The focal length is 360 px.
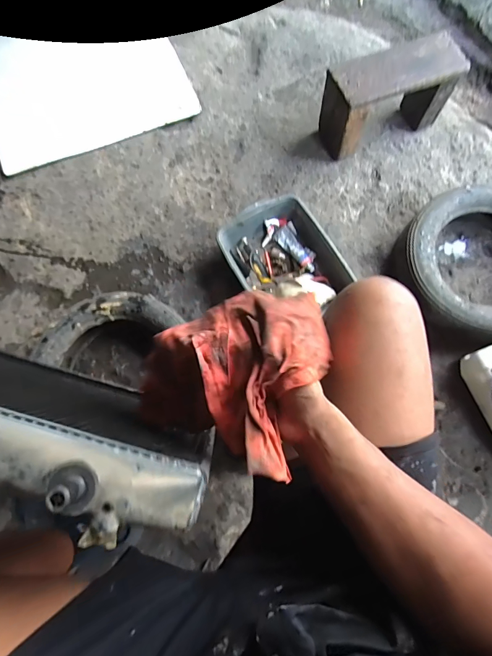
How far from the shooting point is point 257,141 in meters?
1.039

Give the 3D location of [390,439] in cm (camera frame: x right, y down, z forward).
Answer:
(15.9, 12.2, 39.4)

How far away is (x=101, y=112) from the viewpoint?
3.583 feet

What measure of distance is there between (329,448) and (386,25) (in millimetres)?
1549

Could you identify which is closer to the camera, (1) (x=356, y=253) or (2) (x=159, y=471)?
(2) (x=159, y=471)

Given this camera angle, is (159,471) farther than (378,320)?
No

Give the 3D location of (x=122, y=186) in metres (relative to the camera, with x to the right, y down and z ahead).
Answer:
(-0.344, -0.396, 1.002)

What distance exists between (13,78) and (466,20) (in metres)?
1.442

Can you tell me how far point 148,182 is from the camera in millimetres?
1007

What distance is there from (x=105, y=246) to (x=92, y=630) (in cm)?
82.5

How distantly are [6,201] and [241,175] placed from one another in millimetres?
659

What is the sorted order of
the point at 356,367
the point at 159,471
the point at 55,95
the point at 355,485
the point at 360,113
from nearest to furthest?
the point at 159,471
the point at 355,485
the point at 356,367
the point at 360,113
the point at 55,95

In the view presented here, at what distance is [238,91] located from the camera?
1099 mm

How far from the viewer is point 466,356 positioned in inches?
31.92

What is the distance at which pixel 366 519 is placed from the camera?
0.326 meters

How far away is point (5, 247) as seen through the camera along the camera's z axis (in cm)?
95.9

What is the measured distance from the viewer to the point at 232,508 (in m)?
0.792

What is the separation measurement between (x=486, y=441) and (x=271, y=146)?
3.073 ft

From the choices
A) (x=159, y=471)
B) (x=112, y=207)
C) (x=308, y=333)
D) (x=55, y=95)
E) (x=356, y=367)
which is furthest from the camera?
(x=55, y=95)

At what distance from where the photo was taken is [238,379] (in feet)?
1.260

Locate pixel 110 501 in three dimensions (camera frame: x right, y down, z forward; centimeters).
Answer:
(-9.1, 11.8, 24.2)

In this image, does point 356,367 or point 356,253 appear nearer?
point 356,367
